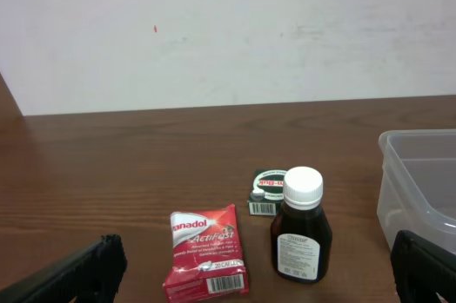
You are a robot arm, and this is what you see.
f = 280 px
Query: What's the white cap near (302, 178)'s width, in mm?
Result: approx. 29mm
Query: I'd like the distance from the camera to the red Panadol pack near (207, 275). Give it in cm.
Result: approx. 23.6cm
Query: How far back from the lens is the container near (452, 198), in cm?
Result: approx. 32.3cm
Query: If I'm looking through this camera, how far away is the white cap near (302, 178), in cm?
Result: approx. 21.3cm
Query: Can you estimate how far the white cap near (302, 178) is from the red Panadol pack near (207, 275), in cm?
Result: approx. 11.6cm
